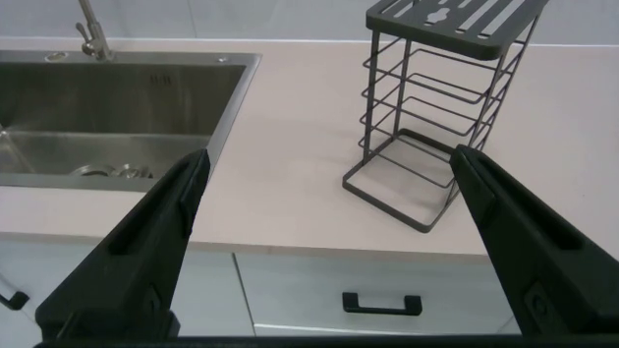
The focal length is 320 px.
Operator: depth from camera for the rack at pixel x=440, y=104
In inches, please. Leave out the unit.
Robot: 18.1
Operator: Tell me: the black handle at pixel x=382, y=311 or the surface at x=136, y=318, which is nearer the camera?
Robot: surface at x=136, y=318
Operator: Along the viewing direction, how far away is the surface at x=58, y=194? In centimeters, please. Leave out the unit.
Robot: 33.6
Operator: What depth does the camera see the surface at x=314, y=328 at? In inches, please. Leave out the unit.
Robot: 16.8
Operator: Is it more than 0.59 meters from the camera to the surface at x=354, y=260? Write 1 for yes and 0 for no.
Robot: 0
